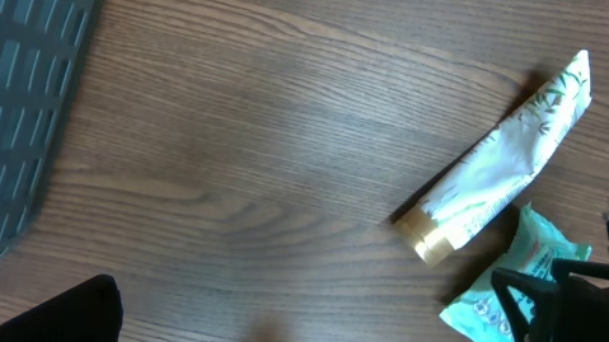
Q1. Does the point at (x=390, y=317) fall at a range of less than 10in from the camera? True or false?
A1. false

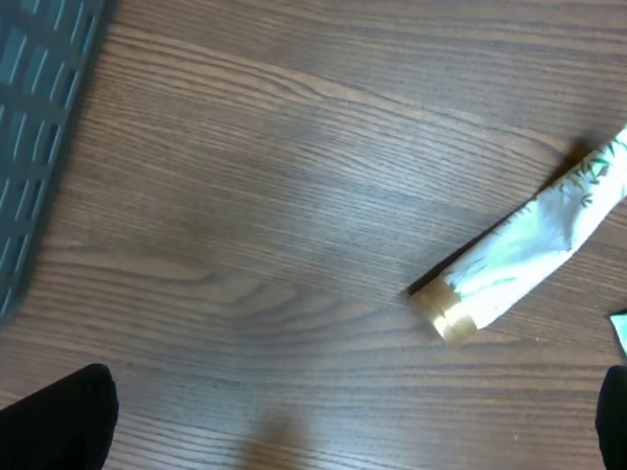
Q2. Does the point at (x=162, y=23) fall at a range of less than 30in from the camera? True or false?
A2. true

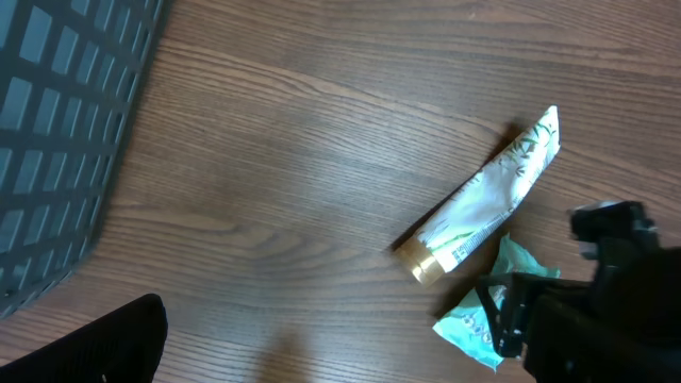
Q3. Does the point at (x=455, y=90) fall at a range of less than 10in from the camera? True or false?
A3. false

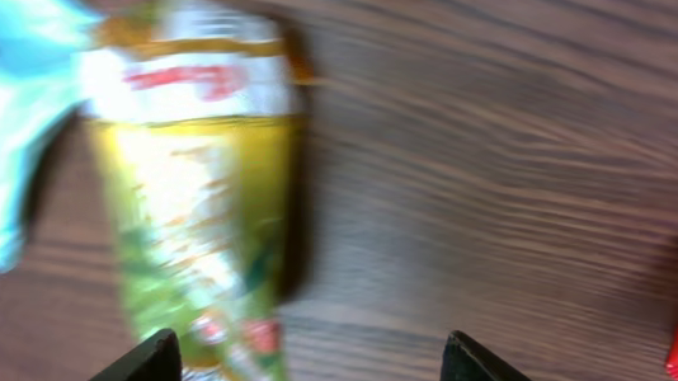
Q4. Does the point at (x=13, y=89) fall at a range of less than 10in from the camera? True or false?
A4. true

